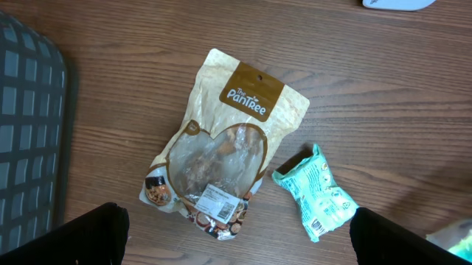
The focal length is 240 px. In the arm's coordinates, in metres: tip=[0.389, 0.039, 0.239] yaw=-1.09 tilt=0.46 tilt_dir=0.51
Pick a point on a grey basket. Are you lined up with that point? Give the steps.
Grey basket: at (33, 69)
Where the gripper would land: (238, 159)
Offset right in the image ≈ -0.216 m
Offset up in the image ≈ 0.098 m
Image right, in the arm's axes = (cos(yaw), sin(yaw)) = (cos(-1.09), sin(-1.09)) = (0.462, -0.887)
Image up, in the arm's axes = (-sin(yaw), cos(yaw)) = (0.887, 0.462)
Move = offset right * image right + offset up * image up = -0.216 * (0.462, -0.887) + 0.098 * (0.887, 0.462) = (-0.013, 0.237) m
New position = tip + move = (0.389, 0.039) + (-0.013, 0.237) = (0.376, 0.276) m
Distance to move = sqrt((-0.013)^2 + 0.237^2) = 0.237 m
Lined up (within 0.02 m)? 0.237 >= 0.02, so no
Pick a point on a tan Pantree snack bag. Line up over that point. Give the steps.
Tan Pantree snack bag: at (246, 110)
Where the gripper would land: (238, 159)
Offset right in the image ≈ 0.010 m
Offset up in the image ≈ 0.064 m
Image right, in the arm's axes = (cos(yaw), sin(yaw)) = (cos(-1.09), sin(-1.09)) = (0.462, -0.887)
Image up, in the arm's axes = (-sin(yaw), cos(yaw)) = (0.887, 0.462)
Move = offset right * image right + offset up * image up = 0.010 * (0.462, -0.887) + 0.064 * (0.887, 0.462) = (0.061, 0.021) m
New position = tip + move = (0.389, 0.039) + (0.061, 0.021) = (0.450, 0.060) m
Distance to move = sqrt(0.061^2 + 0.021^2) = 0.065 m
Lined up before moving (within 0.02 m)? 0.065 >= 0.02, so no
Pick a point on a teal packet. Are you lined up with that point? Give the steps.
Teal packet: at (328, 206)
Where the gripper would land: (238, 159)
Offset right in the image ≈ 0.118 m
Offset up in the image ≈ -0.061 m
Image right, in the arm's axes = (cos(yaw), sin(yaw)) = (cos(-1.09), sin(-1.09)) = (0.462, -0.887)
Image up, in the arm's axes = (-sin(yaw), cos(yaw)) = (0.887, 0.462)
Move = offset right * image right + offset up * image up = 0.118 * (0.462, -0.887) + (-0.061) * (0.887, 0.462) = (0.000, -0.133) m
New position = tip + move = (0.389, 0.039) + (0.000, -0.133) = (0.389, -0.094) m
Distance to move = sqrt(0.000^2 + (-0.133)^2) = 0.133 m
Lined up (within 0.02 m)? 0.133 >= 0.02, so no
